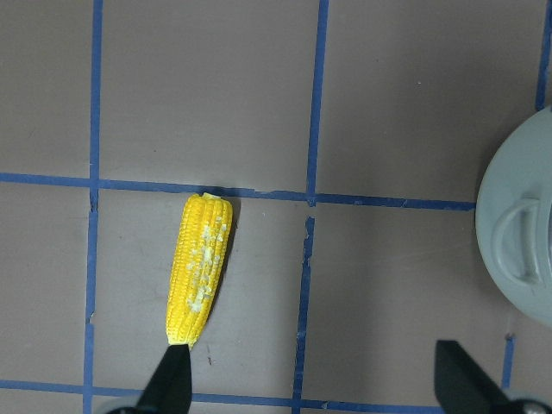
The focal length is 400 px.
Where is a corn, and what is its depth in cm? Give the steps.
Pixel: (202, 241)
Edges: (173, 265), (219, 275)
Apparent size = sqrt((219 - 173)^2 + (275 - 265)^2) = 47 px
True size: about 4.8 cm
Distance = focal length * true size / apparent size = 400 * 4.8 / 47 = 40.9 cm
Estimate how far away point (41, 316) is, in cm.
45.2
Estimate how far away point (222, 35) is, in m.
0.43
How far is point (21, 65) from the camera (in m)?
0.43
